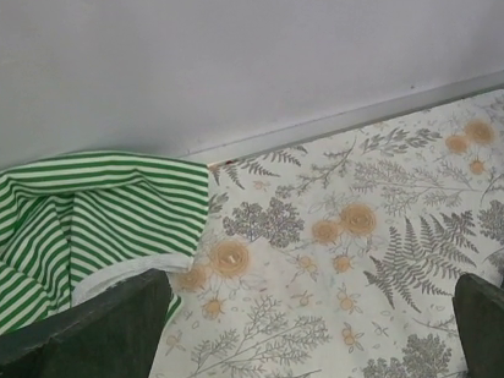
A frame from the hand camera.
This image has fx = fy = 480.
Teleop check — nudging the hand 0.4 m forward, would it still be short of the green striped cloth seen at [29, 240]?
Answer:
nope
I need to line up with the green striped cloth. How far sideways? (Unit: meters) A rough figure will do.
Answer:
left by 0.26 m
